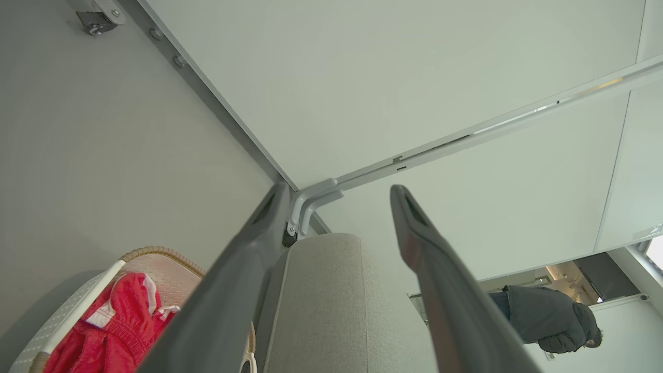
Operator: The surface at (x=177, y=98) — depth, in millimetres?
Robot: approx. 707 mm
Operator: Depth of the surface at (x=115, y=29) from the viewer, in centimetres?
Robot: approx. 59.1 cm
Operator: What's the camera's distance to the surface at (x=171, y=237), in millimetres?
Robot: approx. 554 mm
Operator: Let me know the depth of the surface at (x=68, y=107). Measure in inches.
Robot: approx. 17.9 in
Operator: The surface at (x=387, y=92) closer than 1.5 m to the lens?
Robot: yes
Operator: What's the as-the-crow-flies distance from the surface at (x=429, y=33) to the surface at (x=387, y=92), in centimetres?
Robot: approx. 18.1 cm
